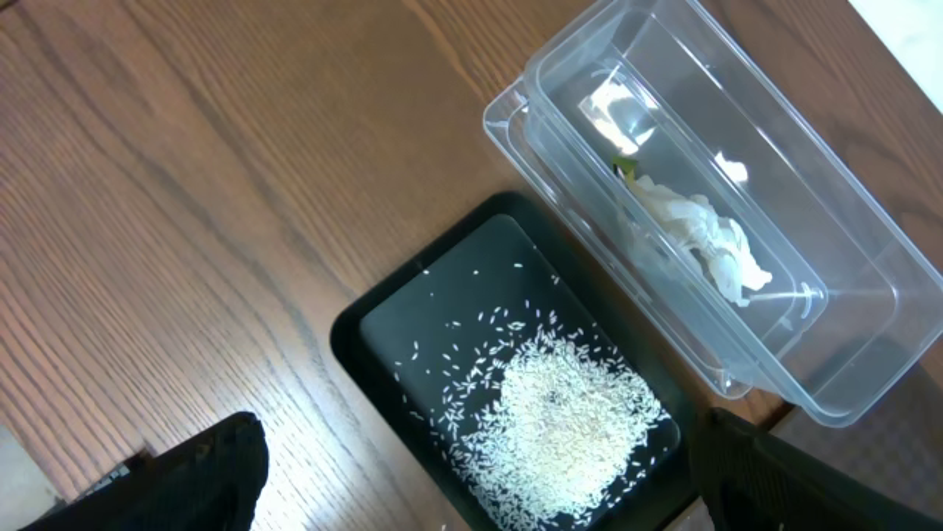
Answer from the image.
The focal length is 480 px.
Input: Sighting down the gripper, is the black tray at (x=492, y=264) within 5 centimetres of that line? Yes or no?
Output: no
Input: Looking down the gripper's axis, how far ahead of the tips is the black tray in cm?
Output: 28.9 centimetres
